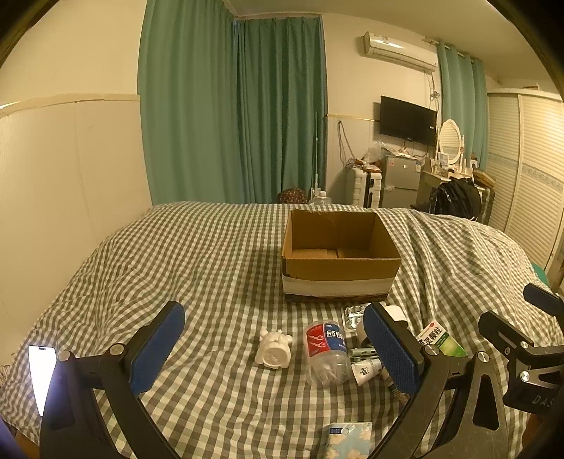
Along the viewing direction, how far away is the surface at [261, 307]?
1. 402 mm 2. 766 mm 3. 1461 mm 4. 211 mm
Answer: 1.
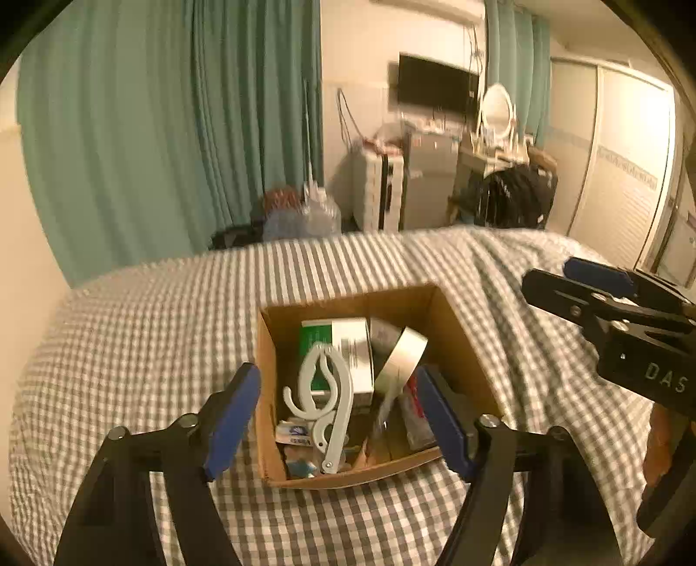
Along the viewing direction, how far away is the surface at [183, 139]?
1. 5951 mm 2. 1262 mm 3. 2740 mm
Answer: 2.
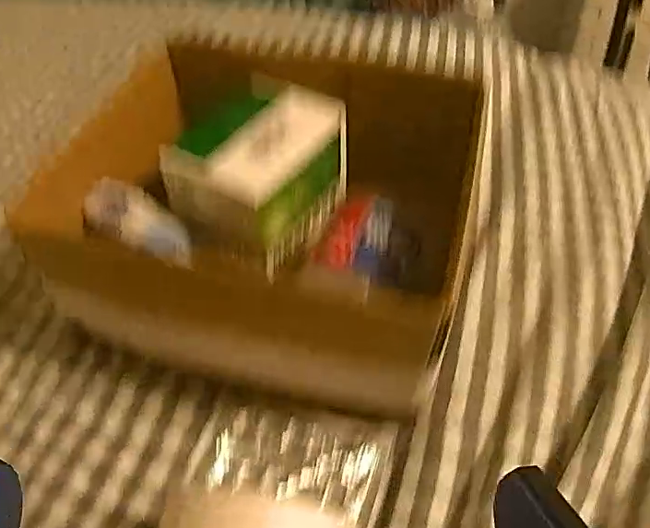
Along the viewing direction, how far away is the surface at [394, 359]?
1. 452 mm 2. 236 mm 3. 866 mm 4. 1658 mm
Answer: 2.
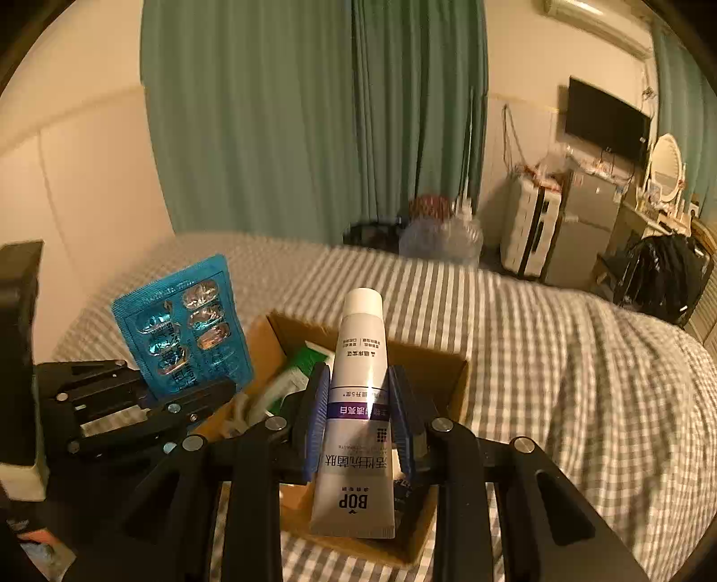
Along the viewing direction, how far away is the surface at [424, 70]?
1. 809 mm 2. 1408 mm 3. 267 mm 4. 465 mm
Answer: 2.
